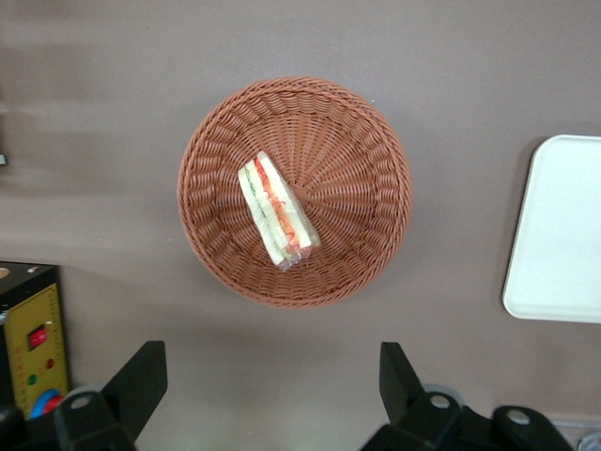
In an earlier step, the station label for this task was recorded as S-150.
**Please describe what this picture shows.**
The picture shows a wrapped sandwich in a round woven basket on a grey surface, with a white tray to the right, a yellow and black control box to the left, and black gripper fingers along the bottom edge.

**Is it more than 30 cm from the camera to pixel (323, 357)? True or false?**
True.

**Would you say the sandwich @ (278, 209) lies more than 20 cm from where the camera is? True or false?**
True.

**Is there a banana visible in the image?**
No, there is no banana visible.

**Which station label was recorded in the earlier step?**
Station label S-150.

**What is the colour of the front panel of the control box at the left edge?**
The front panel is yellow.

